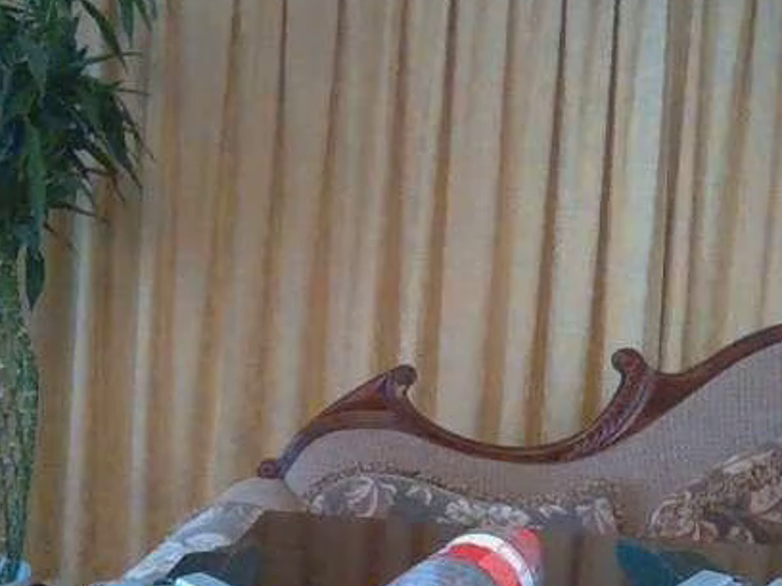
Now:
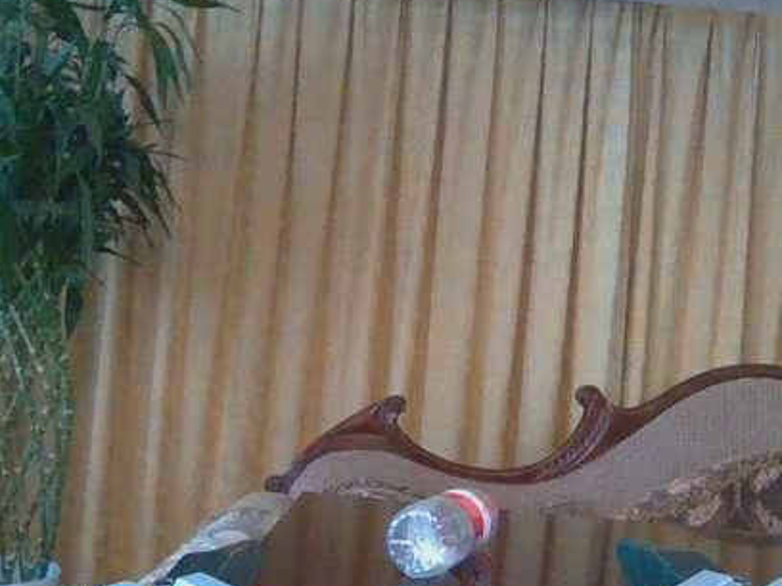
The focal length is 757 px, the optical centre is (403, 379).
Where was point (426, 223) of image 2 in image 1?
[436, 168]
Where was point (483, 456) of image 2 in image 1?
[506, 432]
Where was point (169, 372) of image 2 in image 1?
[154, 344]
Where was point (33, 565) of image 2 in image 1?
out of view
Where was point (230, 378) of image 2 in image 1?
[222, 349]
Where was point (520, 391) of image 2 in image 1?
[545, 356]
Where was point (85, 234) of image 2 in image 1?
[34, 187]
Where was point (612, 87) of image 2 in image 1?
[646, 3]
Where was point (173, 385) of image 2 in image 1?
[159, 359]
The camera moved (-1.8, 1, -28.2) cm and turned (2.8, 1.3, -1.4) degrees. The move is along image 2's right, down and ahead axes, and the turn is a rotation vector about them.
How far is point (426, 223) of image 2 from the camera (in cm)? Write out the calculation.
Same point in image 1: (436, 168)
Lens distortion: small
With the camera's turn undone = (436, 168) rotated by (-2.8, -1.3, 1.4) degrees = (423, 208)
Parallax in y = 208 - 223 = -15 px
Pixels from centre = 208 - 379 = -171 px
Depth = (focal length * move down - pixels from centre * move ahead) / parallax = (757 * 1 - (-171) * (-28.2)) / (-15) = (757 - 4822.2) / (-15) = -4065.2 / (-15) = 271.0 cm
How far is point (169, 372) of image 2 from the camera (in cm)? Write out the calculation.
Same point in image 1: (154, 344)
Lens distortion: small
With the camera's turn undone = (154, 344) rotated by (-2.8, -1.3, 1.4) degrees = (136, 375)
Parallax in x = 136 - 169 = -33 px
Pixels from centre = 136 - 403 = -267 px
Depth = (focal length * move right - pixels from centre * move ahead) / parallax = (757 * (-1.8) - (-267) * (-28.2)) / (-33) = (-1362.6 - 7529.4) / (-33) = -8892 / (-33) = 269.5 cm
